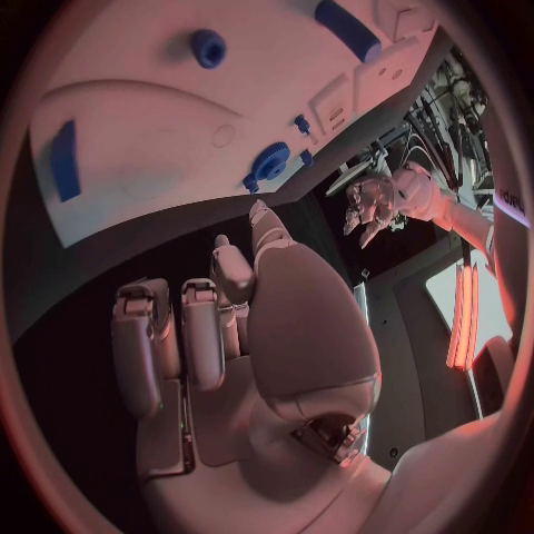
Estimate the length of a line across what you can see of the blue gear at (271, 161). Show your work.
True size ≈ 5.8 cm
Edges: (255, 178), (287, 146)
Apparent size = √((287 - 255)² + (178 - 146)²) = 45 px
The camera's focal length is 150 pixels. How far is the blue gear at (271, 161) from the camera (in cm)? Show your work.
Depth = focal length · true size / apparent size = 150 · 5.8 / 45 = 19.3 cm
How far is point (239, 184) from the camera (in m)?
0.222
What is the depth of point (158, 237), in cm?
19.3
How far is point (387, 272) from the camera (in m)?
2.324
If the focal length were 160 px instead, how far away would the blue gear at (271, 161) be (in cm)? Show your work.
Depth = focal length · true size / apparent size = 160 · 5.8 / 45 = 20.6 cm
